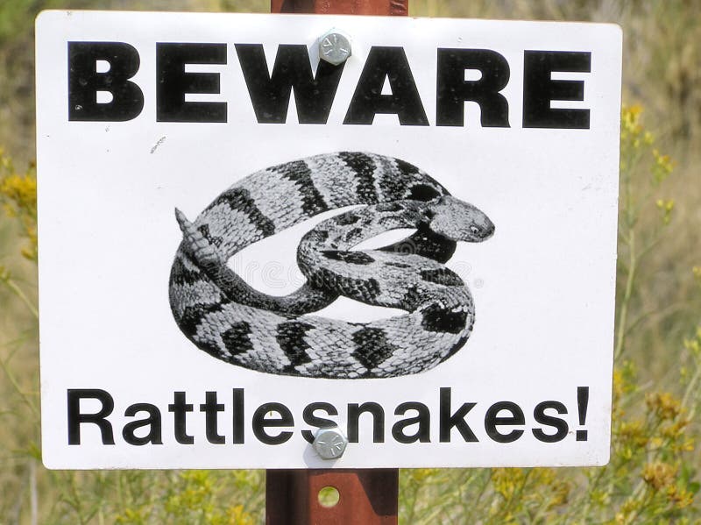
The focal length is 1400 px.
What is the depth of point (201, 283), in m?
0.733
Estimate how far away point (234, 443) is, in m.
0.734
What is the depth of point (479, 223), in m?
0.736
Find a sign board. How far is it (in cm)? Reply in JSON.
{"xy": [295, 235], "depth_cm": 73.3}
